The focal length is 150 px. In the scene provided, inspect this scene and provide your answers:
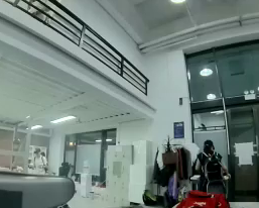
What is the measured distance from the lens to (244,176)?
2.815 meters

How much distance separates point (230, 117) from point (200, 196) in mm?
3344

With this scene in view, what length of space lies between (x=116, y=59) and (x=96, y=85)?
126.4cm

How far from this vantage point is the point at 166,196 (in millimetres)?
2899

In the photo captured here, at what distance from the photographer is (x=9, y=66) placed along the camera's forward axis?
2453mm

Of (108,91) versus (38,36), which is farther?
(108,91)

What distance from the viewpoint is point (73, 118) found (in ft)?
13.174

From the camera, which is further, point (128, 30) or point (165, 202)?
point (128, 30)

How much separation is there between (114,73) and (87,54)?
2.285ft

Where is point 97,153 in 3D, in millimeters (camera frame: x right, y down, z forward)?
(-1206, 1820, 5321)

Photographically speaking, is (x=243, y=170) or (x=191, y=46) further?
(x=191, y=46)

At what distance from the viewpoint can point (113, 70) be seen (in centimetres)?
349.9

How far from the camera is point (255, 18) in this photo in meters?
3.258

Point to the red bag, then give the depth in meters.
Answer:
(209,207), 0.772 meters

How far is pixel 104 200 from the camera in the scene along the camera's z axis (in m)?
3.860

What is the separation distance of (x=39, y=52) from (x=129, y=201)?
3.724m

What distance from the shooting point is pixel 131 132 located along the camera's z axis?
4591 millimetres

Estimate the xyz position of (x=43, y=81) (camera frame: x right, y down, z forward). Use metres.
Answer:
(-1.775, -0.517, 2.972)
